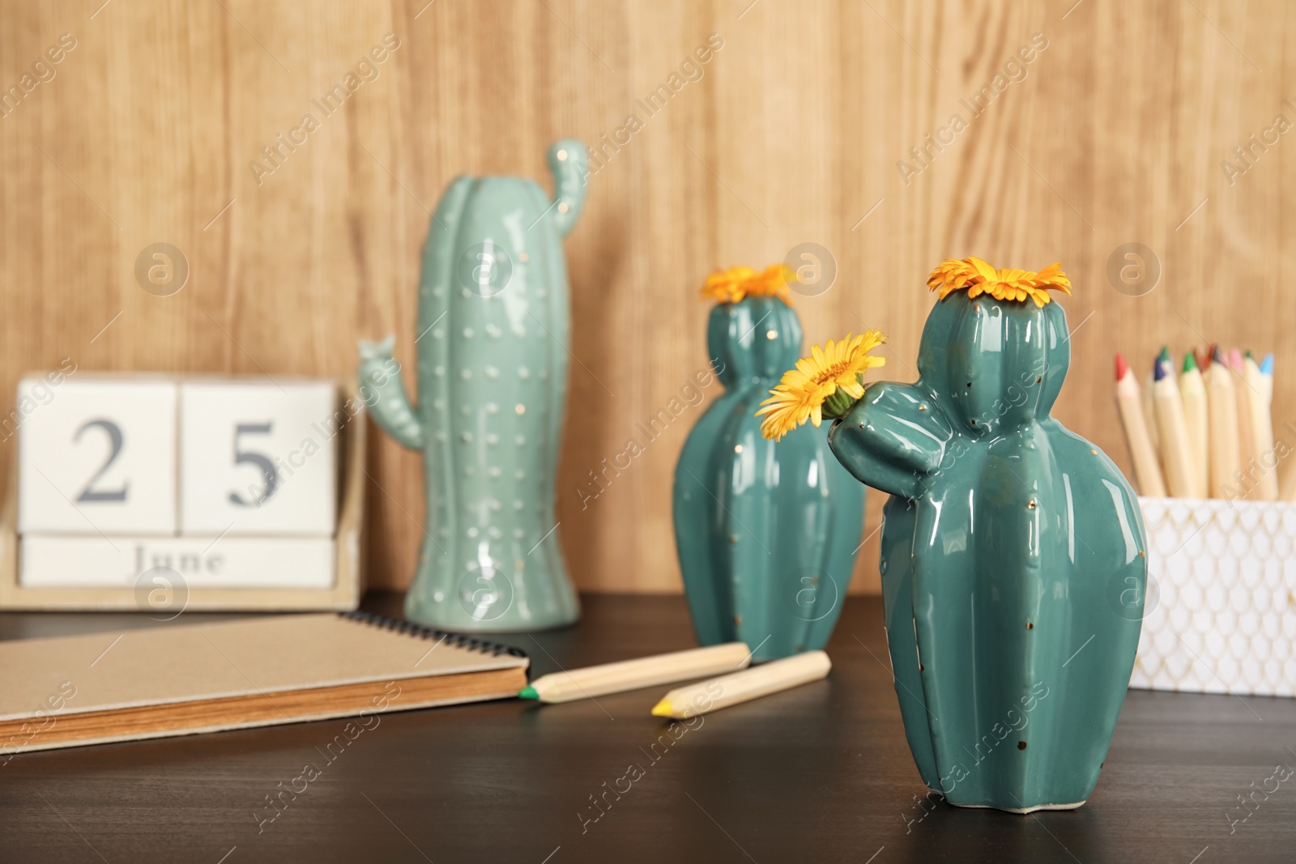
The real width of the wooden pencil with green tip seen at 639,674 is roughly 0.9 centimetres.
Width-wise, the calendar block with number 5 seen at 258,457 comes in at 6.1 centimetres.
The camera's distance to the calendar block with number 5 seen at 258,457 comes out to 69.4 centimetres.
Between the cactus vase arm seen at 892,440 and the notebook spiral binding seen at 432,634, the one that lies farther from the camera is the notebook spiral binding.
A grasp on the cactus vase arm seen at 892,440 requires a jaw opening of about 3.0 centimetres.
